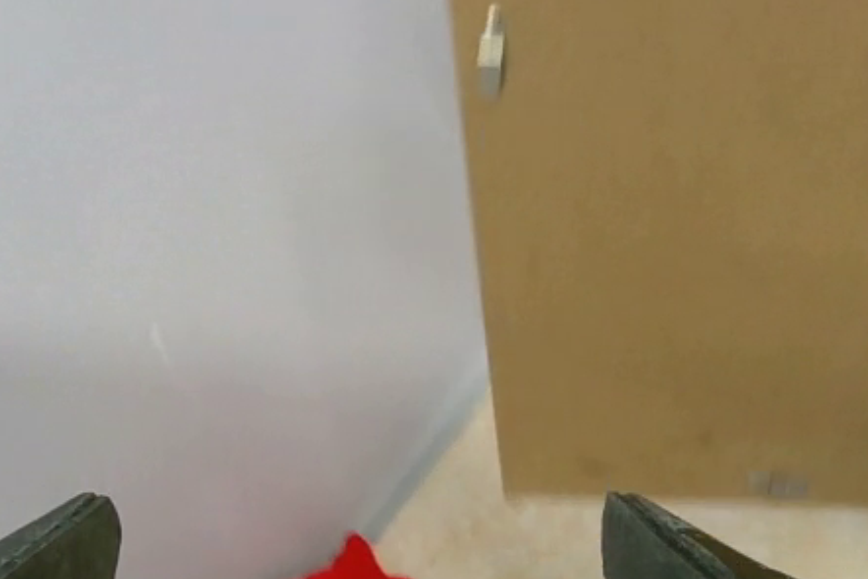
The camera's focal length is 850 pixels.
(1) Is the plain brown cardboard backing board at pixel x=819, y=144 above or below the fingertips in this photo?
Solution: above
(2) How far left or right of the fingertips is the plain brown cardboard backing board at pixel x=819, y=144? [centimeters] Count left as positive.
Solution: -13.9
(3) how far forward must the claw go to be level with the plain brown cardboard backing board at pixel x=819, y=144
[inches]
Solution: 5.6
